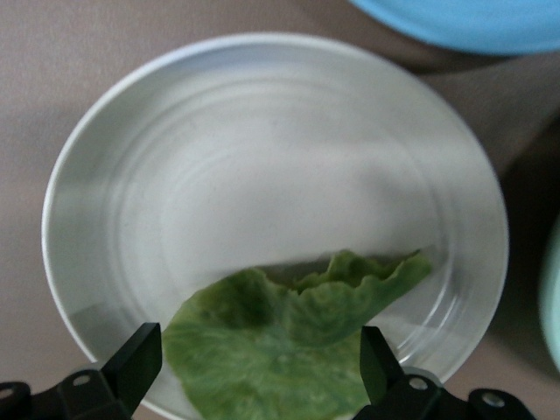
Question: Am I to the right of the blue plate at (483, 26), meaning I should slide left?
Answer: no

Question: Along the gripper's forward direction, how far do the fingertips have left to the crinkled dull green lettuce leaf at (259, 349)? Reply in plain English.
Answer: Around 12 mm to go.

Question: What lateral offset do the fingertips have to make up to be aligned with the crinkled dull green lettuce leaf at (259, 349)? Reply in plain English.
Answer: Approximately 2 mm left.

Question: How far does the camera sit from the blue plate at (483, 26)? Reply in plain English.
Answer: It's roughly 117 mm from the lens.

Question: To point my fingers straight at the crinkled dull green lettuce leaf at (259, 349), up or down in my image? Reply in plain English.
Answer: Down from the camera's view.

